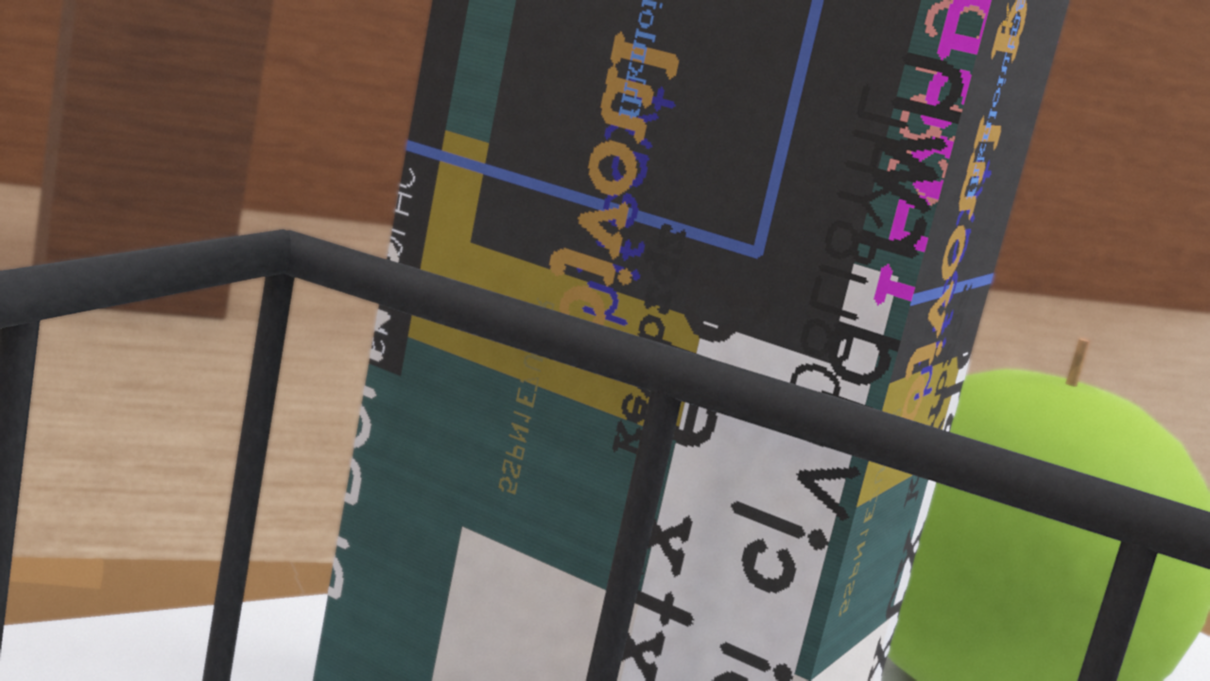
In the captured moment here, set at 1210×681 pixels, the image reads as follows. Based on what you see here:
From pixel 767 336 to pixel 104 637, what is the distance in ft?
0.487

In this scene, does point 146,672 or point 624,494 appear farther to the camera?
point 146,672

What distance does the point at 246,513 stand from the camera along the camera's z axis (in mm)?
220

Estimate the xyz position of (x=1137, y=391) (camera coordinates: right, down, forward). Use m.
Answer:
(1.357, 0.129, 3.846)

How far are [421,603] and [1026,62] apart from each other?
4.93 inches

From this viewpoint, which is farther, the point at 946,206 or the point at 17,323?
the point at 946,206

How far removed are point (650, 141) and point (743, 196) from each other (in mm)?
16

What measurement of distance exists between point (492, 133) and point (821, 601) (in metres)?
0.084

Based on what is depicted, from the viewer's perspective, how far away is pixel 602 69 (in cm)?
21.7

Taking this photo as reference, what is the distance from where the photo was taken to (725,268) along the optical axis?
21.1cm

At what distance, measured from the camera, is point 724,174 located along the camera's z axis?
20.9 cm

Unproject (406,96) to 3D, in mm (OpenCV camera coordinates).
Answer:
(-499, -613, 3805)

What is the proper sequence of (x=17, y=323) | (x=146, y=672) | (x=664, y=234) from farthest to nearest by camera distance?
(x=146, y=672) > (x=664, y=234) > (x=17, y=323)

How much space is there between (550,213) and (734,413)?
0.171ft

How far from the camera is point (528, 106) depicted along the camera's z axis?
0.224 m

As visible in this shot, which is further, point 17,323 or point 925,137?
point 925,137

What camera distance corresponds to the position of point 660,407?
19.2 cm

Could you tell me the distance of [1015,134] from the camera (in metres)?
0.216

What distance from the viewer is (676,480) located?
21.9 centimetres

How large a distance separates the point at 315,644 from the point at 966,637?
12.9 cm

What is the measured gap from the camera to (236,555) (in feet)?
0.726

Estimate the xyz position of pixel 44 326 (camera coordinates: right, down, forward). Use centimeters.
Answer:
(-93.4, -2.3, 251.9)

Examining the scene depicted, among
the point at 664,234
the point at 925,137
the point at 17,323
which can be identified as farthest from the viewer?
the point at 664,234
